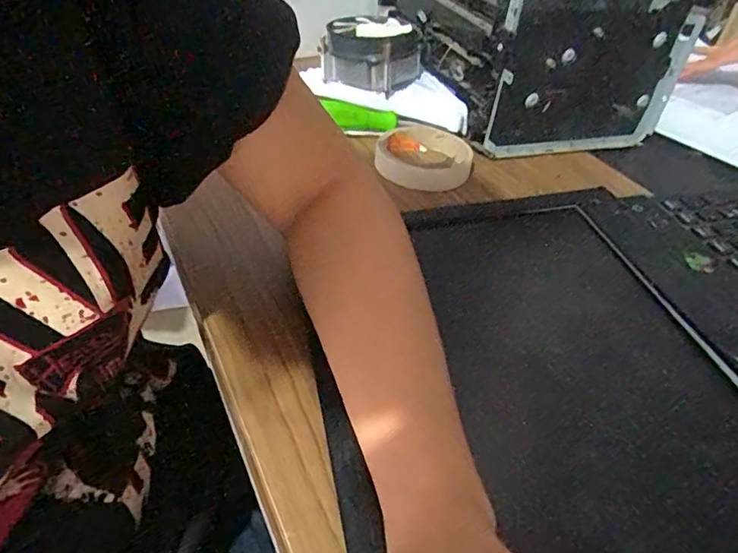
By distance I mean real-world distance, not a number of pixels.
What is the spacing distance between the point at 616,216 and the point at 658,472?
0.632ft

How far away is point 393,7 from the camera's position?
2.253ft

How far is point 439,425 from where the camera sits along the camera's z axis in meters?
0.23

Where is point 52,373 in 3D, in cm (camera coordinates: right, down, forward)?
(-13.9, 4.2, 23.7)

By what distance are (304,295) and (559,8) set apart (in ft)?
1.21

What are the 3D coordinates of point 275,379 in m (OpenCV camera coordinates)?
(-0.052, 0.057, 0.301)

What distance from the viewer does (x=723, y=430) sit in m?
0.28

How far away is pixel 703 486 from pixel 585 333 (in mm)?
109

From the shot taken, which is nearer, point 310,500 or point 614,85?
point 310,500

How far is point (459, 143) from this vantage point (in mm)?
524

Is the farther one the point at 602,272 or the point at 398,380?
the point at 602,272

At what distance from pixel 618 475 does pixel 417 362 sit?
0.16 metres

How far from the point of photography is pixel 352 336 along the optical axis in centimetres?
26.2

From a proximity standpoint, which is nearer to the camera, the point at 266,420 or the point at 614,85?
the point at 266,420

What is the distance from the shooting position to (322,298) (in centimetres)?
28.8

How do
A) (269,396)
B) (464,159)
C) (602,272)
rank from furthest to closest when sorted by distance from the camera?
(464,159) > (602,272) > (269,396)

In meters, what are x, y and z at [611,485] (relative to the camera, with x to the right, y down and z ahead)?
(0.142, 0.123, 0.318)

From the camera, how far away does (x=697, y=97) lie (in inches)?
29.67

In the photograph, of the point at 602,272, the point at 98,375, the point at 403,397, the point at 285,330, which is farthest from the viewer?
the point at 602,272

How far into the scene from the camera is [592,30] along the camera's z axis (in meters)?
0.50

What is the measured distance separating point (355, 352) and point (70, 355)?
0.13m

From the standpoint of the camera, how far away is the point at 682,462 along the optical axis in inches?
11.63

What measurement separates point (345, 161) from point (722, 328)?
0.24m
